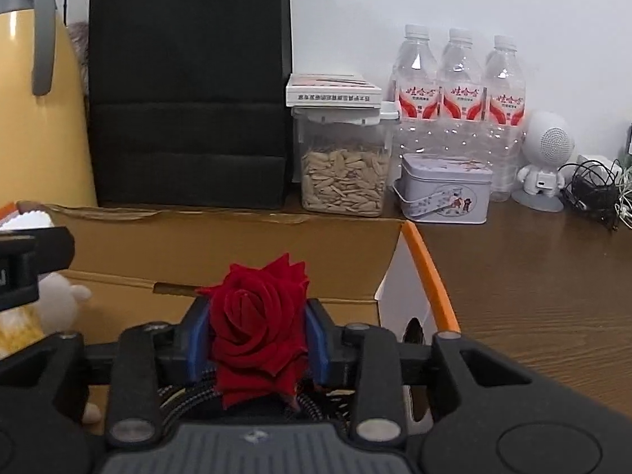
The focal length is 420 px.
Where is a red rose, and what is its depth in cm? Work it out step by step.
Pixel: (257, 349)
Opposite edges: (250, 268), (272, 392)
Size in pixels = √((272 - 250)² + (392 - 268)²) = 126 px
Physical size ≈ 4.2 cm
Depth = focal length · physical size / size in pixels = 420 · 4.2 / 126 = 14.0 cm
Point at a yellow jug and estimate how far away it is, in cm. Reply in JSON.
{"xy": [23, 77], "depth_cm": 35.3}
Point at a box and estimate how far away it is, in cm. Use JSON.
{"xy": [439, 189], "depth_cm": 43.5}
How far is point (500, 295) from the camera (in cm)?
30.6
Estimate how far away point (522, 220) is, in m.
0.448
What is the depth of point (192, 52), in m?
0.454
